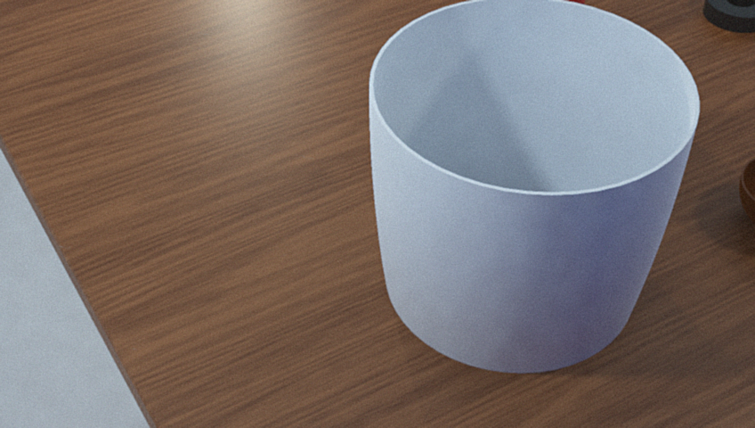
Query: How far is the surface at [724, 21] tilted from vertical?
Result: 0 degrees.
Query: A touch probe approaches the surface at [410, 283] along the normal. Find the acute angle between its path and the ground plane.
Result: 5 degrees.
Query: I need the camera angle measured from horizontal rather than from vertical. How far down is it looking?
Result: 43 degrees.
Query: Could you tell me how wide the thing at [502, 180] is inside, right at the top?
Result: 22.2 cm.
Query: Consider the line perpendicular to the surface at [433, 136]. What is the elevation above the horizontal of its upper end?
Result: 5 degrees.
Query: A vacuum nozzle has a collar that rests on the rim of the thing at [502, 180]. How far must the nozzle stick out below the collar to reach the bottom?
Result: 18.9 cm.
